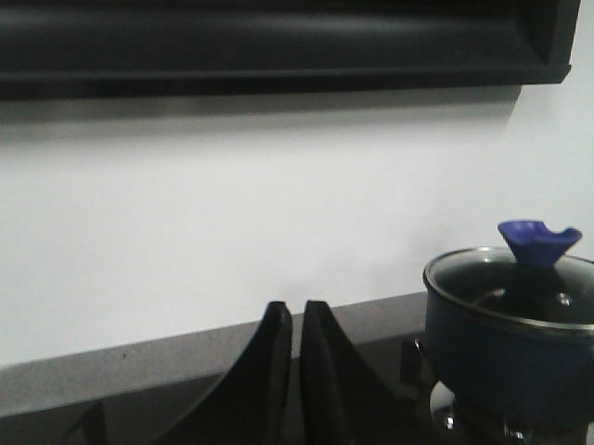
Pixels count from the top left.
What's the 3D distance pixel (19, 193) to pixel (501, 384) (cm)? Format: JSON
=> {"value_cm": 48.2}
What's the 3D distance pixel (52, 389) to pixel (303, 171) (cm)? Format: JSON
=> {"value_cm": 36.3}
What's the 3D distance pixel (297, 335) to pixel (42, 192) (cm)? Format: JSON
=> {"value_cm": 47.2}
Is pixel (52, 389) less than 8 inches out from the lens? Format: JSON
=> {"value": false}
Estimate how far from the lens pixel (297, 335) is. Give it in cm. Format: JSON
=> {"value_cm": 10.0}
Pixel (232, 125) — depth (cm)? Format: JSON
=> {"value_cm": 52.7}
